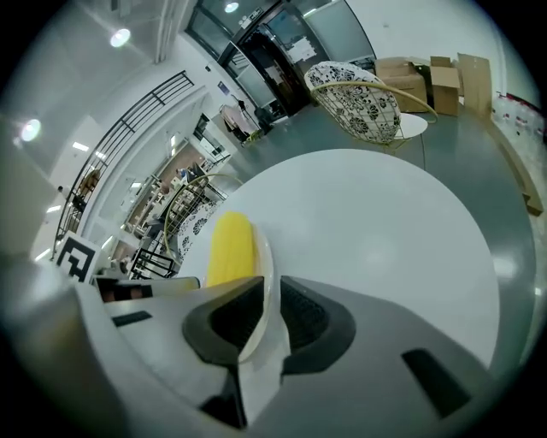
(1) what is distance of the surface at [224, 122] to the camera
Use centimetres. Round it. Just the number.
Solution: 365
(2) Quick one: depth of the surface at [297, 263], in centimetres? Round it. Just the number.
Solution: 13
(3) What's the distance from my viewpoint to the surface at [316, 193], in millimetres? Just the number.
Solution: 170
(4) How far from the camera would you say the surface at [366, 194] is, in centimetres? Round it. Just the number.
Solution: 13
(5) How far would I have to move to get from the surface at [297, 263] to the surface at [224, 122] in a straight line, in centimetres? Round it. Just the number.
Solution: 501
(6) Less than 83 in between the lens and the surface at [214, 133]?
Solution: No
